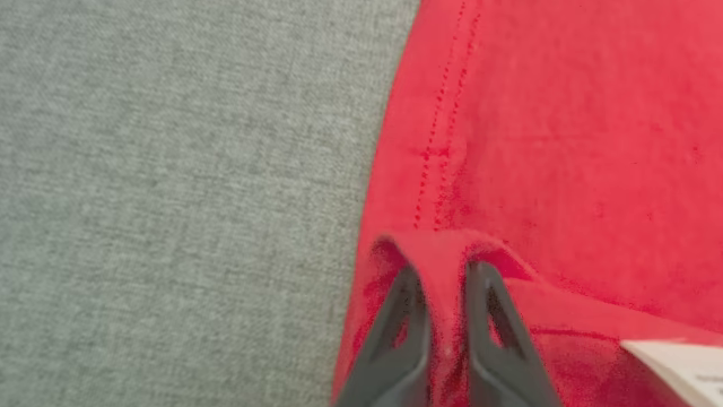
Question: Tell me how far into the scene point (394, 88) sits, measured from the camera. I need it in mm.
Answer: 143 mm

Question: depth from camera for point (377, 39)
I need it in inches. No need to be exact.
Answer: 6 in

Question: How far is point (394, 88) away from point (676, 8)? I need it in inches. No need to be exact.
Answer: 3 in

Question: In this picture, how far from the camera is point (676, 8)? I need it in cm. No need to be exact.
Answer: 15 cm

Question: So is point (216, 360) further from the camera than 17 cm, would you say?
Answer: No

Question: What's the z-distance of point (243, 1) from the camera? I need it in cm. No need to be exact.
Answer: 15 cm

